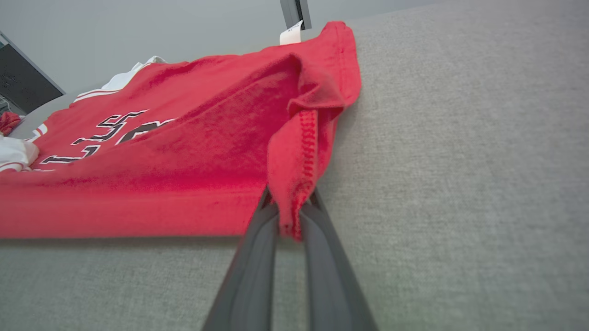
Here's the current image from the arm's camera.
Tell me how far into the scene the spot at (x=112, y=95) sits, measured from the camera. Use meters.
Approximately 0.287 meters.
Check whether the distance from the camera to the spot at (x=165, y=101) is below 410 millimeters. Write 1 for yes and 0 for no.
1
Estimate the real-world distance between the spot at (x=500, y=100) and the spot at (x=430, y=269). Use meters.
Approximately 0.121 meters.
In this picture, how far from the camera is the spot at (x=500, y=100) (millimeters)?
Approximately 139 millimeters.
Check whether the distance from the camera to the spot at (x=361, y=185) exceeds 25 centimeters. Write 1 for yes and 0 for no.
0
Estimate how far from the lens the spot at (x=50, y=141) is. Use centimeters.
Approximately 24.5 centimeters.
